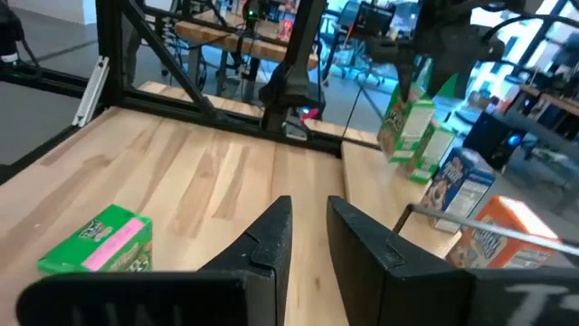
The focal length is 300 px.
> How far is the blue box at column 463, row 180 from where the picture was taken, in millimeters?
It's 438 mm away.
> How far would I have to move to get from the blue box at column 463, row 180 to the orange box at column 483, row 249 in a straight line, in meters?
About 0.111 m apart.
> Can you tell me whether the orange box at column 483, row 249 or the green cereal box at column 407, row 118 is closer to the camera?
Should be the orange box.
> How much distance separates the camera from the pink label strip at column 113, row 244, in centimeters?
Close to 23.2 cm.
